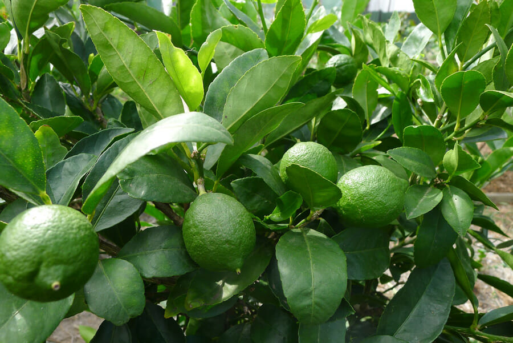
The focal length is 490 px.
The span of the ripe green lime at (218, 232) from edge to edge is 5.1 cm.
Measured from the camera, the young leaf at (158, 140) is 27.6 cm away.
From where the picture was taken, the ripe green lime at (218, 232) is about 34.3 cm away.
